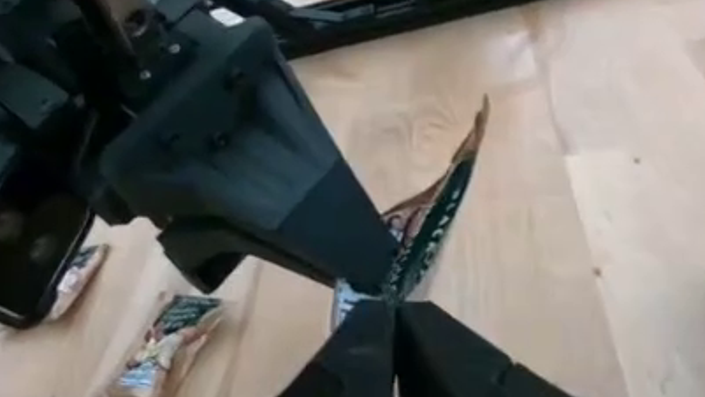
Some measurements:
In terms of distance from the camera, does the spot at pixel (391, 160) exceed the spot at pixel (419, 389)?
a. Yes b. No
a

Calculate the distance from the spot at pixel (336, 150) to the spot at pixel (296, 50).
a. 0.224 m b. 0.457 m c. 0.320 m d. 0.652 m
b

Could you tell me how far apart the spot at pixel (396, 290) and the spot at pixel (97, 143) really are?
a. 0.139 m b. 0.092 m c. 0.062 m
b

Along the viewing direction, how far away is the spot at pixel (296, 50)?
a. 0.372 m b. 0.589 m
b

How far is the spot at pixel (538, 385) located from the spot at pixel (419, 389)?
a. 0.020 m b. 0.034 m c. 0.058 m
a

